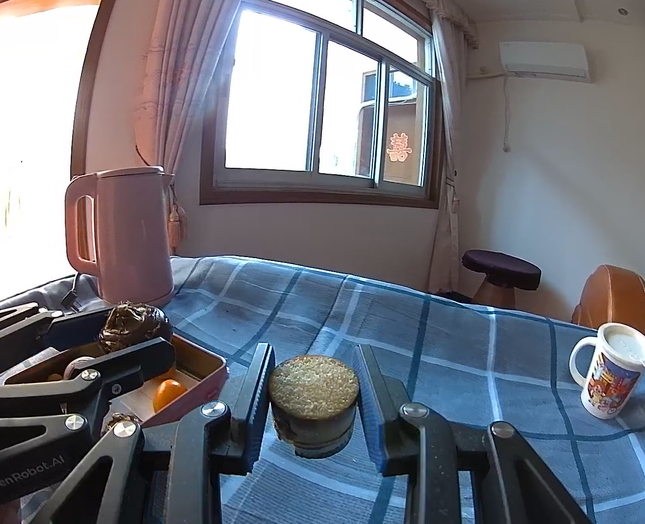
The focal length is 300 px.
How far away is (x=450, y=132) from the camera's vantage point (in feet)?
6.650

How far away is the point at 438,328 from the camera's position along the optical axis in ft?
1.255

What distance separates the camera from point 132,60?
30.75 inches

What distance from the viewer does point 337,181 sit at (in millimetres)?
1668

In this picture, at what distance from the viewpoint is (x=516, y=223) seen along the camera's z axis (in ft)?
6.698

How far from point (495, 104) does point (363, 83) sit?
126.6 cm

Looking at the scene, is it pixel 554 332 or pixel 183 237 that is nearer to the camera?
pixel 554 332

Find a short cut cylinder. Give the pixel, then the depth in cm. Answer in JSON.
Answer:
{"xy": [313, 402], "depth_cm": 9.2}

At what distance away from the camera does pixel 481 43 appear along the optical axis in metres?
1.869

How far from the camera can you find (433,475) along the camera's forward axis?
1.98 inches

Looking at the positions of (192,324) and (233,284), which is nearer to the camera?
(192,324)

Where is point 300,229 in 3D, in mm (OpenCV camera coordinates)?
(-112, -167, 1511)

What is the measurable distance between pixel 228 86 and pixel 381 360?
4.076 feet

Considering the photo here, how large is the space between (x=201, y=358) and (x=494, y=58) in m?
2.932

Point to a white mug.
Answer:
(613, 371)

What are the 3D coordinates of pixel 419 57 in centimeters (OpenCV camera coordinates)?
(82.7, -171.6, 198.4)

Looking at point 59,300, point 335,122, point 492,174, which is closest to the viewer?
point 59,300

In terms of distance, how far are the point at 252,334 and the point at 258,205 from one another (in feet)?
3.368

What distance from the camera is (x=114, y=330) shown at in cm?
12.1
